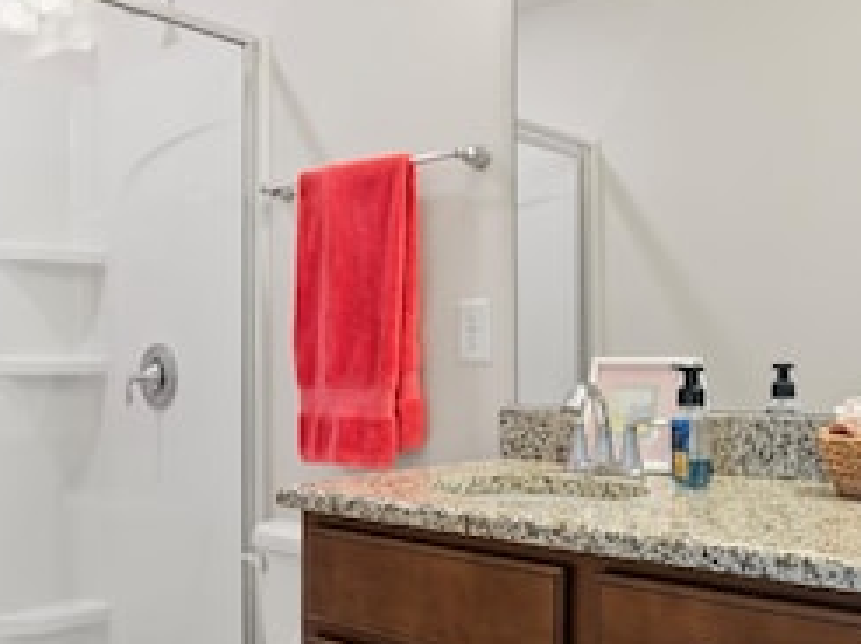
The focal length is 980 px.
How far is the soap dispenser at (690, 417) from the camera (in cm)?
161.1
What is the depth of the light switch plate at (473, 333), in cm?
203.1
